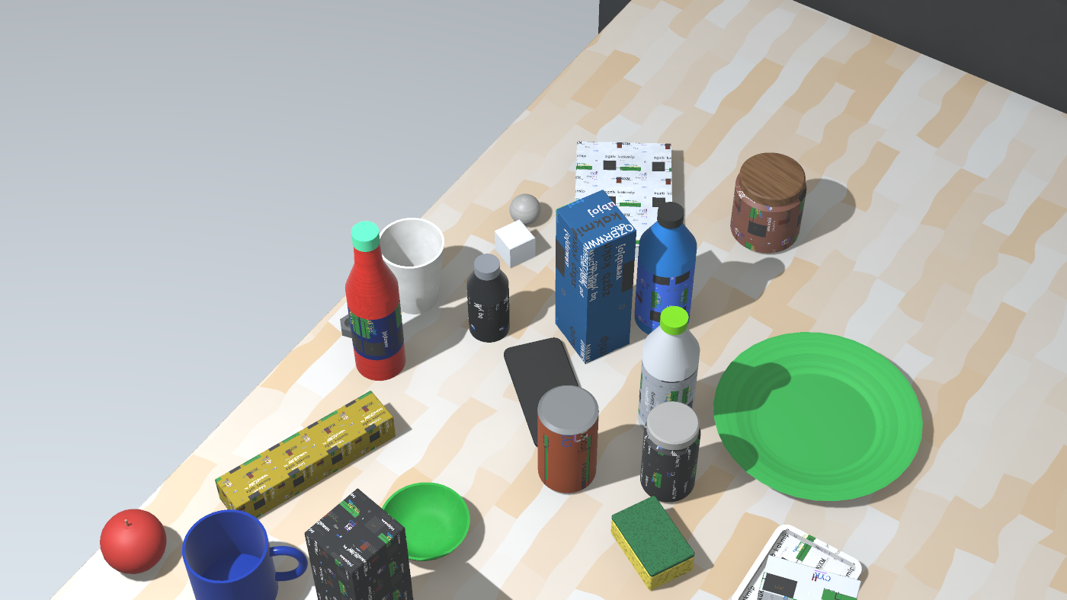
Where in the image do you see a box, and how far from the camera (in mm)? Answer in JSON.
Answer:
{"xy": [307, 457], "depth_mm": 1883}

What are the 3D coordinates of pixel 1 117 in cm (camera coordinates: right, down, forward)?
(-108.7, -37.3, 346.3)

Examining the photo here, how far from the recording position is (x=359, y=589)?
1.643m

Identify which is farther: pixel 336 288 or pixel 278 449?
pixel 336 288

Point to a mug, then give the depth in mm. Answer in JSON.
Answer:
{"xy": [233, 556], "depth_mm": 1845}

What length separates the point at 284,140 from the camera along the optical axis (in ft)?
11.214

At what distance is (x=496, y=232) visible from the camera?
2.101m

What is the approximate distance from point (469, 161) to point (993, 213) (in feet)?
4.652

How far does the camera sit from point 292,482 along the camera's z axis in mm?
1877

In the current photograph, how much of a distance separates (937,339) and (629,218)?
40.5 cm

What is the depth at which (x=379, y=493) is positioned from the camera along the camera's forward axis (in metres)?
1.901

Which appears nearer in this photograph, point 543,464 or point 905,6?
point 543,464

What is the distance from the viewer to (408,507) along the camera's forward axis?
187.6 cm

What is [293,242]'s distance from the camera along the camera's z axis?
3.243 metres

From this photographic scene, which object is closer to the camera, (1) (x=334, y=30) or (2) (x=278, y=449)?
(2) (x=278, y=449)

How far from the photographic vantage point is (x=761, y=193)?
2.052 meters

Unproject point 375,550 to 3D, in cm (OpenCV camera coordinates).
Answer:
(-15.2, 24.0, 162.8)

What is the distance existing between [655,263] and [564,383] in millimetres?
180

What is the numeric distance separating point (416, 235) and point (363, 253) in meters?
0.204
